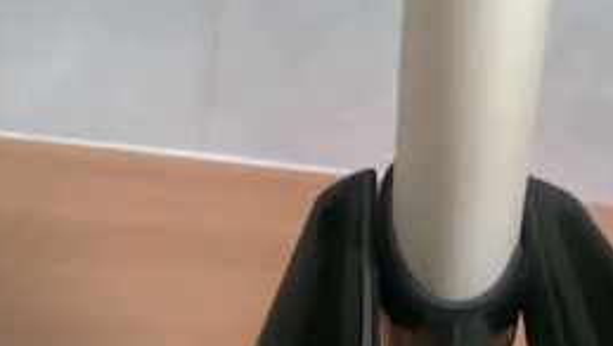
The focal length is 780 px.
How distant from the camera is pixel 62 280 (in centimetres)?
61.5

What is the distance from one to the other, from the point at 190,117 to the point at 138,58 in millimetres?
80

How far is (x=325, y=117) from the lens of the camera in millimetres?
790

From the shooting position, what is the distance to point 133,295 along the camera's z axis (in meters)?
0.62

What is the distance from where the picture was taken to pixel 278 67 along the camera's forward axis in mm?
743

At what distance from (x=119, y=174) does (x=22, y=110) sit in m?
0.12

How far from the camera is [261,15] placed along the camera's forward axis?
704mm

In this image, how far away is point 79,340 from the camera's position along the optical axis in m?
0.58

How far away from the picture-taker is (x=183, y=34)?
71.3 cm

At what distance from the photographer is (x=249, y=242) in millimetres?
690

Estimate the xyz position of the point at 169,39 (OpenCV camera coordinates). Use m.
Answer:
(-0.120, -0.118, 0.713)

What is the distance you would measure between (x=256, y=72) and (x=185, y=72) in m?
0.07

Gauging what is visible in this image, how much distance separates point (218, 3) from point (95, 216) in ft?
0.70

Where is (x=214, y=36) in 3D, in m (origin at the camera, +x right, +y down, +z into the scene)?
(-0.081, -0.122, 0.716)

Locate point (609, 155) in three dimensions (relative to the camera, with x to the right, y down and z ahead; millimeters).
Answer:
(353, -21, 861)

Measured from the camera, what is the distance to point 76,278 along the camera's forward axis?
62.0cm
